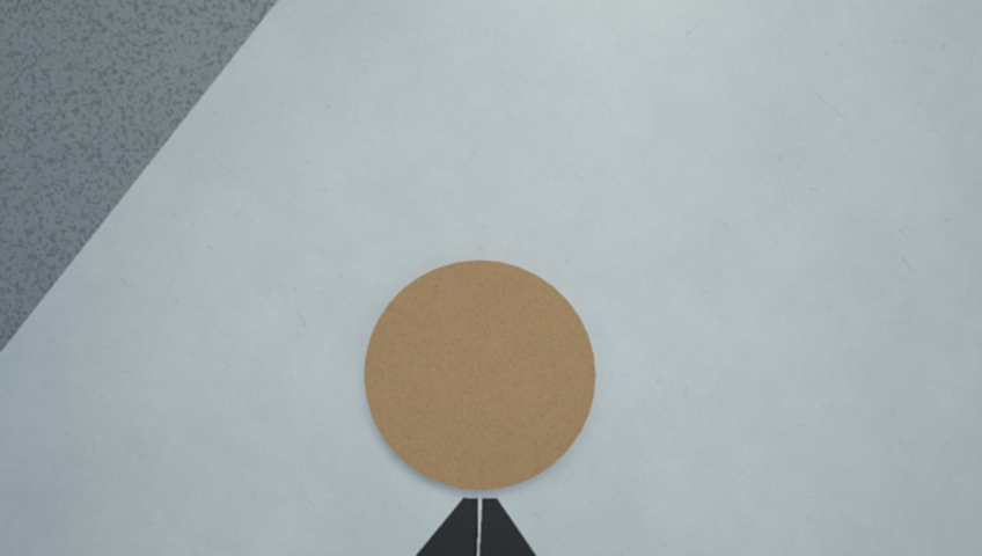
* **lateral correction for the coaster at pixel <479, 374> (centimetres):** 0.3 left
* **lateral correction for point <23, 497> (centimetres):** 20.6 left
* **lateral correction for point <114, 513> (centimetres):** 16.6 left
* **lateral correction for point <791, 473> (centimetres):** 13.3 right
* **forward distance from the fingertips along the gripper's axis to point <114, 513> (centimetres):** 11.1
* **the coaster at pixel <479, 374> vert. offset from the tool axis, wrist cam (centimetres):** 0.5 up
* **point <23, 497> forward separation from the fingertips along the gripper's axis (centimetres):** 11.2
* **remaining fingertip advance to the coaster at pixel <479, 374> (centimetres):** 10.8
